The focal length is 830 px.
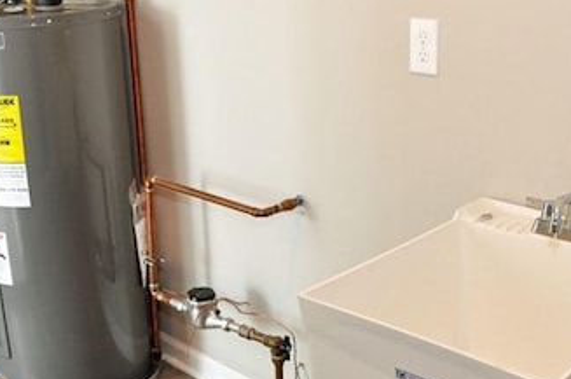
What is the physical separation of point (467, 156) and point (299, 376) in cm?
87

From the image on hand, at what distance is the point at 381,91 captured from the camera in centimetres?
181

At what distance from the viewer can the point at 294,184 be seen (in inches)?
82.0

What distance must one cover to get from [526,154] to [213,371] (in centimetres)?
130

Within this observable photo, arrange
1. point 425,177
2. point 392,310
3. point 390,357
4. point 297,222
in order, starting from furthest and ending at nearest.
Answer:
point 297,222, point 425,177, point 392,310, point 390,357

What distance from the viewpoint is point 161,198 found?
8.21ft

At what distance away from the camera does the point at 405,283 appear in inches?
59.1

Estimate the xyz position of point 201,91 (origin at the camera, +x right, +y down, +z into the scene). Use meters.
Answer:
(-0.22, -0.26, 2.25)

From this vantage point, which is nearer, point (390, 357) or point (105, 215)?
point (390, 357)

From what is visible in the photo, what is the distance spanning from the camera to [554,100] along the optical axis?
1518 millimetres

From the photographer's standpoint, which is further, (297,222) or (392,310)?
(297,222)

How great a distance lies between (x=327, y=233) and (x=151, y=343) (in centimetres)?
83

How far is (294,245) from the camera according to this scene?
2.14 meters

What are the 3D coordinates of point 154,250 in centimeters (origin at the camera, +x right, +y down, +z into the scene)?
(-39, 18, 250)

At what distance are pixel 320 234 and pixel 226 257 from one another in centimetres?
40

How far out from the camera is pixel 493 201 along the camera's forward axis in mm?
1657

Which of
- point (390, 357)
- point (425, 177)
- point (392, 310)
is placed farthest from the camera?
point (425, 177)

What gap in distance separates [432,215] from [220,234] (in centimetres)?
75

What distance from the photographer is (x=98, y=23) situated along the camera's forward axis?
7.06 ft

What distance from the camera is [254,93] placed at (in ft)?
6.91

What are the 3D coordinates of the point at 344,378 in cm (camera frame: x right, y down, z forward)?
(9, 29, 129)

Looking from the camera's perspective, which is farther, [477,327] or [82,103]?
[82,103]

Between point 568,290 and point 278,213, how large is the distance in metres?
0.85
